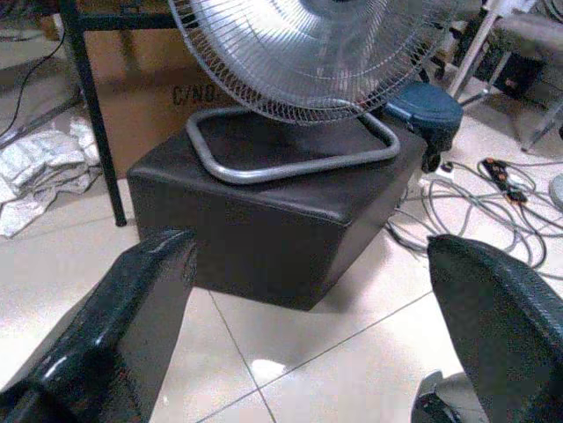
Q: I'd like the distance from the camera to the surface at (12, 220). Use mm. Leave out the unit.
A: 876
Q: Report the depth value at the surface at (153, 293). Use mm. Leave out the unit.
A: 70
Q: What's the camera-distance offset of the surface at (146, 85) beyond the surface at (79, 305), in mm? Leave out the unit.
A: 800
Q: how far apart the surface at (266, 322) and the surface at (146, 85)
Use mm. Leave out the unit.
A: 631
Q: Measure the straight-line distance from the surface at (202, 98) to the surface at (472, 211). Use mm. Leave out the unit.
A: 926
